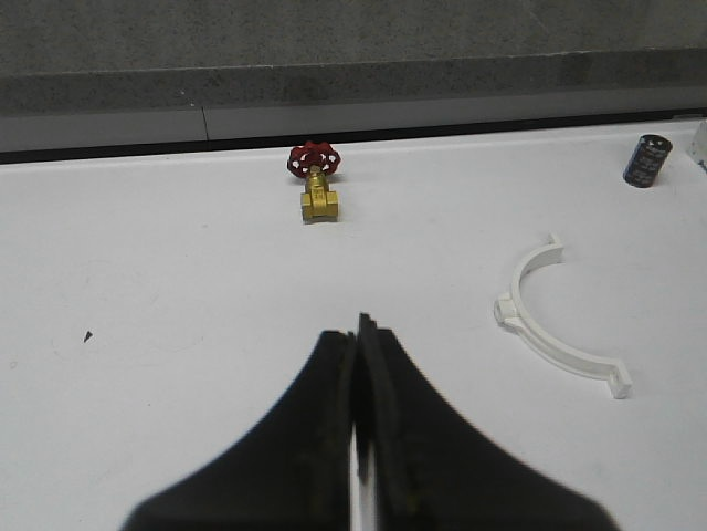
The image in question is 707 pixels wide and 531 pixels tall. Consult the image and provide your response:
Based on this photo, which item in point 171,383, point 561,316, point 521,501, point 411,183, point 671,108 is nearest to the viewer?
point 521,501

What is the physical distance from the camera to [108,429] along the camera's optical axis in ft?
1.187

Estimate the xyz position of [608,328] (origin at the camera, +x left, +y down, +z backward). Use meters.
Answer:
(-0.200, 0.069, -0.430)

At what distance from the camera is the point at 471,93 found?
584 millimetres

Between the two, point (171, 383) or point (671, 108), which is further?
point (671, 108)

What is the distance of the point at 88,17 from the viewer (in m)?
0.555

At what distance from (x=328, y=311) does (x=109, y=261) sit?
0.641 feet

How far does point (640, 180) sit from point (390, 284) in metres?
0.290

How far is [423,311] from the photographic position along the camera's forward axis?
438mm

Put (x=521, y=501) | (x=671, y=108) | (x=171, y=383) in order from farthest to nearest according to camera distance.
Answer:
(x=671, y=108)
(x=171, y=383)
(x=521, y=501)

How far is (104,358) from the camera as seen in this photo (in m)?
0.400

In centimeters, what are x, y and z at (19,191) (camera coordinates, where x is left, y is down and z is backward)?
(32.4, -4.7, -52.7)

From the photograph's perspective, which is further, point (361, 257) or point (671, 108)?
point (671, 108)

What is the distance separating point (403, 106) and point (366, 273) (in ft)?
0.707

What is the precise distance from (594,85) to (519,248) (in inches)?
9.48

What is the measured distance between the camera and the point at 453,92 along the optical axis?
580 millimetres

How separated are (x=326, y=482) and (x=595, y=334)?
41.0 cm

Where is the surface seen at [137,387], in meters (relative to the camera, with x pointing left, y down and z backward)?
(0.153, 0.103, -0.384)

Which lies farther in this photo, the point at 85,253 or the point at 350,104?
the point at 350,104

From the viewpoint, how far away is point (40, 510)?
0.326m

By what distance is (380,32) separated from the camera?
58.1 cm

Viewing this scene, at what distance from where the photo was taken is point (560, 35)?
0.573m

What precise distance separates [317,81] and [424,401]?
493 millimetres
